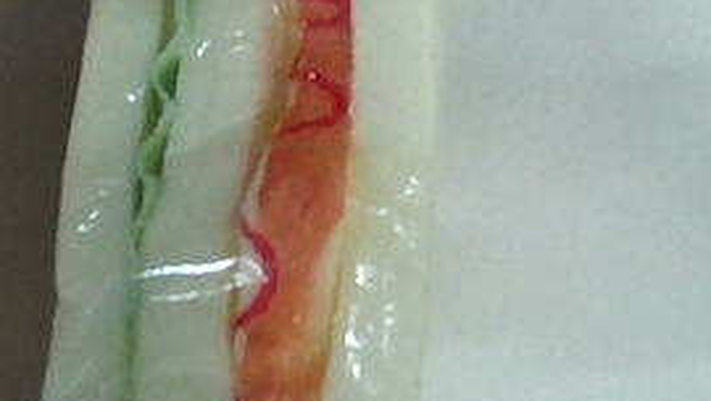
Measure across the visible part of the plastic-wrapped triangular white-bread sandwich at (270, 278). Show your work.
Real size ≈ 4.7 cm
Edges: (58, 259), (425, 292)
Size in pixels = √((425 - 58)² + (292 - 259)²) = 368 px
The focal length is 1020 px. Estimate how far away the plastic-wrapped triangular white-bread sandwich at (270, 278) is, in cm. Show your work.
Depth = focal length · real size / size in pixels = 1020 · 4.7 / 368 = 13.0 cm
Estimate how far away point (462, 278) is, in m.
0.24
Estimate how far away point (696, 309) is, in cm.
24.9
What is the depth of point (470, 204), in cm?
23.8
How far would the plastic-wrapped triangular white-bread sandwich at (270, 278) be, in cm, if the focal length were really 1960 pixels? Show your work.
Depth = focal length · real size / size in pixels = 1960 · 4.7 / 368 = 25.0 cm
